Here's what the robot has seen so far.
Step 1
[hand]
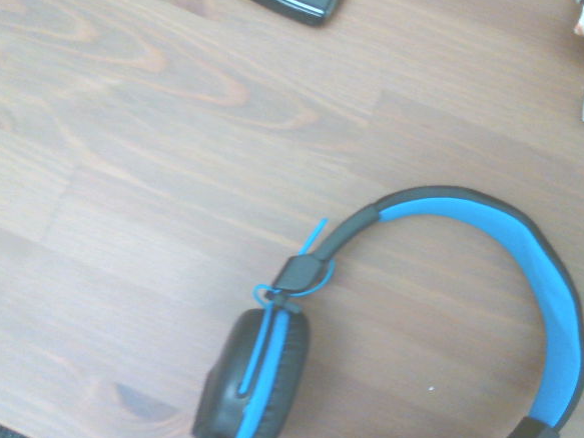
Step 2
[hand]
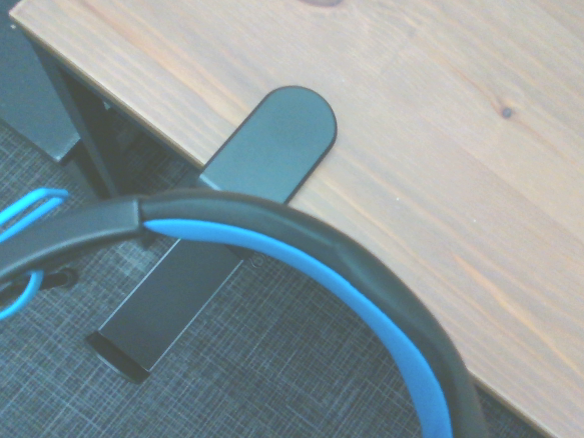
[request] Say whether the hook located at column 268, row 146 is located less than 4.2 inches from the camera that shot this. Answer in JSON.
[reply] {"result": false}
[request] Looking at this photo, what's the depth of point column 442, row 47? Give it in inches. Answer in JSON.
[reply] {"result_in": 11.8}
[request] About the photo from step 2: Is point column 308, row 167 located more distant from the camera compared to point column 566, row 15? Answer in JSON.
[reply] {"result": false}
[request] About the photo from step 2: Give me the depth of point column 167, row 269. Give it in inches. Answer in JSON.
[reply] {"result_in": 13.8}
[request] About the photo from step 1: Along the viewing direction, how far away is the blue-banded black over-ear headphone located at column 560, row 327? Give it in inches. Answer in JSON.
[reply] {"result_in": 11.0}
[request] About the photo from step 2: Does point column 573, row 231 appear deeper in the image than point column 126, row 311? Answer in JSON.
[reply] {"result": false}
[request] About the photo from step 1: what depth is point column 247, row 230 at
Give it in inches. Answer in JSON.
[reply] {"result_in": 12.3}
